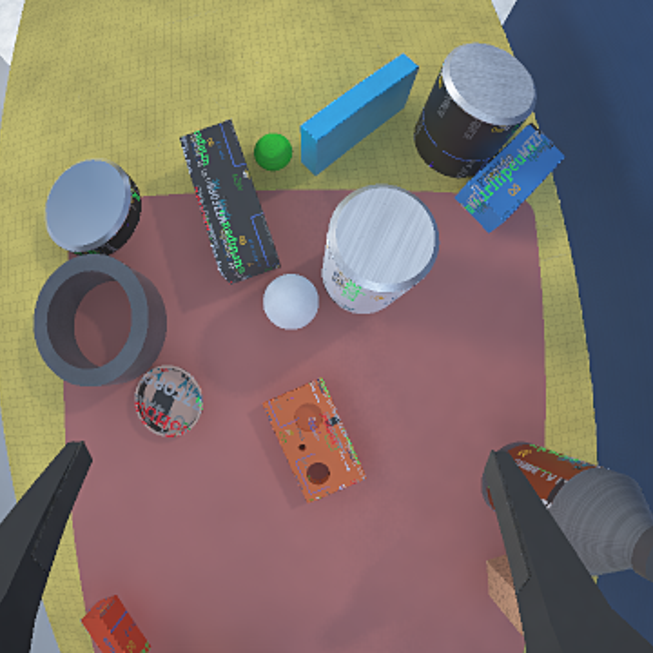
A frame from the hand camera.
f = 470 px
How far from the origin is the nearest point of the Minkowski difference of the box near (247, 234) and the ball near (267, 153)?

about 0.9 cm

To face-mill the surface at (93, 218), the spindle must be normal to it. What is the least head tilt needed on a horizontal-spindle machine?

about 90°

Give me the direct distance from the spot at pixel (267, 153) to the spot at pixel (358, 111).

about 8.1 cm

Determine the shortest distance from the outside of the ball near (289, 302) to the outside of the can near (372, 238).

about 0.9 cm

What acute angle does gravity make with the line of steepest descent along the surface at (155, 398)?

about 89°

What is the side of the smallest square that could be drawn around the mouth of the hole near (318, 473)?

about 1.8 cm

